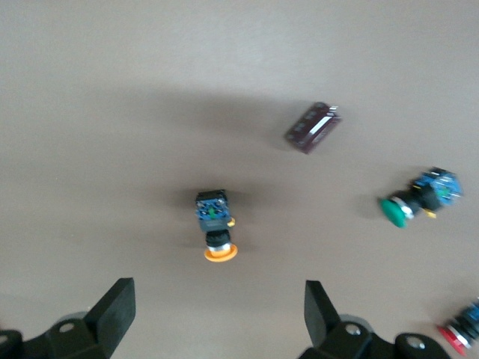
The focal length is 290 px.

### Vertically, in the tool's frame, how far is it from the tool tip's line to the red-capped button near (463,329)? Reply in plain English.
About 17.1 cm down.

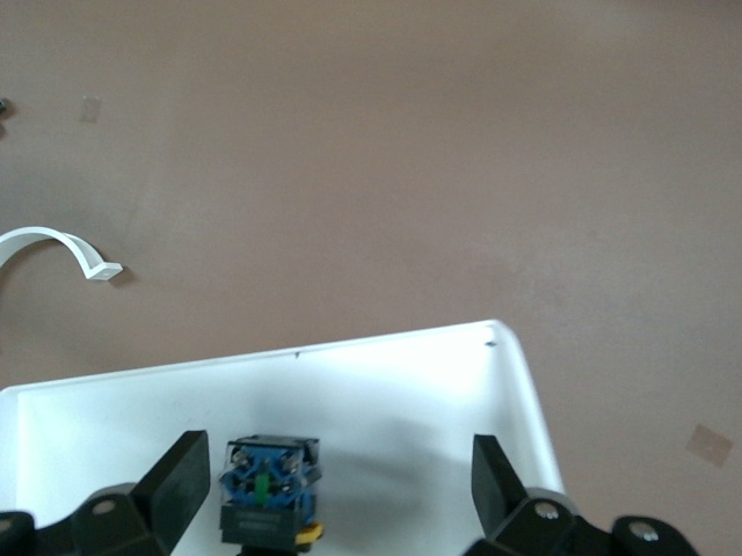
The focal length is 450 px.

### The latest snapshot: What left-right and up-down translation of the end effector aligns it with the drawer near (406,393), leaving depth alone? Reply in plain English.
2.6 cm to the right and 0.3 cm up should do it.

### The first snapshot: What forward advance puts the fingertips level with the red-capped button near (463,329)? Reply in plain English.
Looks like 21.0 cm.

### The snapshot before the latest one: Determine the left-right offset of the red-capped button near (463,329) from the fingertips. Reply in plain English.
It's 31.8 cm to the right.

